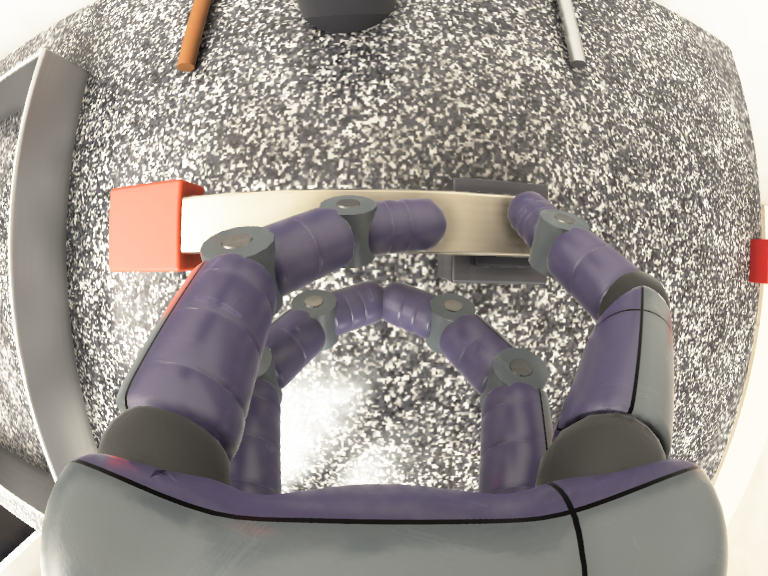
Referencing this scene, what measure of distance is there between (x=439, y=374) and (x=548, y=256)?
159 millimetres

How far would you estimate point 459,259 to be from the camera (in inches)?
7.48

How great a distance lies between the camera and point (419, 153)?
232mm

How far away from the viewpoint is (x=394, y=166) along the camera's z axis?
233 millimetres

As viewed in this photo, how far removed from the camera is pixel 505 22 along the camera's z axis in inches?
8.66

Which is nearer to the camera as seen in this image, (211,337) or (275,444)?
(211,337)

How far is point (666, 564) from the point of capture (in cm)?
1.9

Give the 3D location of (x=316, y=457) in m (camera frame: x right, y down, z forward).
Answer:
(-0.054, 0.136, 0.254)

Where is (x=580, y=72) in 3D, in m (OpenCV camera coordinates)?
(0.167, -0.183, 0.225)

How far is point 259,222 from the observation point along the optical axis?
0.480ft

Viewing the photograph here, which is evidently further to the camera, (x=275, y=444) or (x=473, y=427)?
(x=473, y=427)

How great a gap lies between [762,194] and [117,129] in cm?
235.7

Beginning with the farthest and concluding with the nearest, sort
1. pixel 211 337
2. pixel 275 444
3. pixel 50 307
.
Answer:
pixel 50 307
pixel 275 444
pixel 211 337

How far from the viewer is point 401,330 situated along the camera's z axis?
0.802ft

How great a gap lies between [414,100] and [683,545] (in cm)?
26.5

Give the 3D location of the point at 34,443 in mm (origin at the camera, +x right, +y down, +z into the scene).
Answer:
(-455, 203, 256)

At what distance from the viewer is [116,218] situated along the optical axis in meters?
0.142

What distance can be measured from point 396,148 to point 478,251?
0.121 metres

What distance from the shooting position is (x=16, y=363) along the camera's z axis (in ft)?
0.804

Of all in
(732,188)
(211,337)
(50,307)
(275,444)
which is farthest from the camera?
(732,188)

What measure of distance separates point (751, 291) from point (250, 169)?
1.765 feet

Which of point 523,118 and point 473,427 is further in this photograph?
point 473,427

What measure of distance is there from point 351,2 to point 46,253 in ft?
1.067
